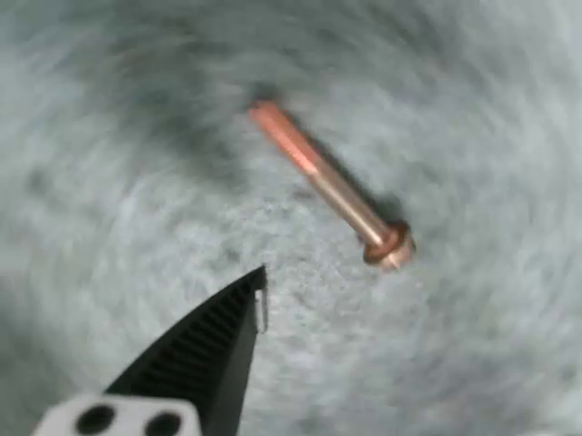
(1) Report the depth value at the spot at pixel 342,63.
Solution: 5.3 in
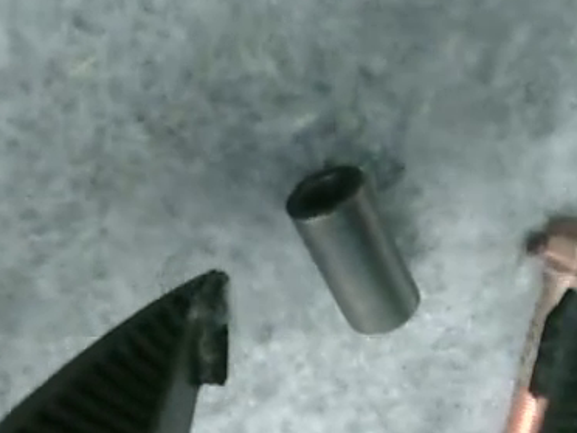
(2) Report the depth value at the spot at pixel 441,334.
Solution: 7.2 in
